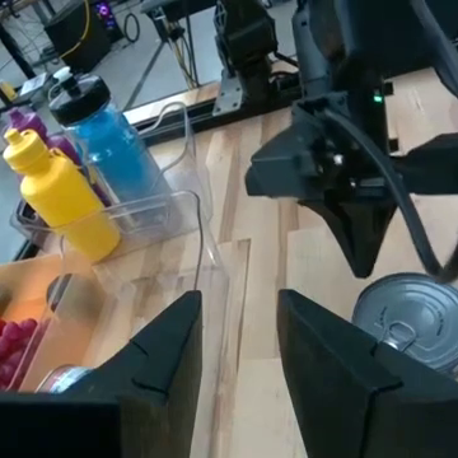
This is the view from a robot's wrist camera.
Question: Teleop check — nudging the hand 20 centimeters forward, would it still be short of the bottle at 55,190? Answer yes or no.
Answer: yes

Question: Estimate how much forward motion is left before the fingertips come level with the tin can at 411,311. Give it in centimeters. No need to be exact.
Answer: 18 centimeters

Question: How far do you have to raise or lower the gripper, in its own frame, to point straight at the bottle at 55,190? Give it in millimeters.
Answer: down 64 millimeters

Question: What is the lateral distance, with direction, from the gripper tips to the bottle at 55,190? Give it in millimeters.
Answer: left 190 millimeters

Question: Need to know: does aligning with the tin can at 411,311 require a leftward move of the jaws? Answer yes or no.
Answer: no

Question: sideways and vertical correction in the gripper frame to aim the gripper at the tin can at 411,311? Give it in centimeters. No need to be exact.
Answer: right 15 centimeters / down 11 centimeters

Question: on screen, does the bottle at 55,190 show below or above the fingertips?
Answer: above

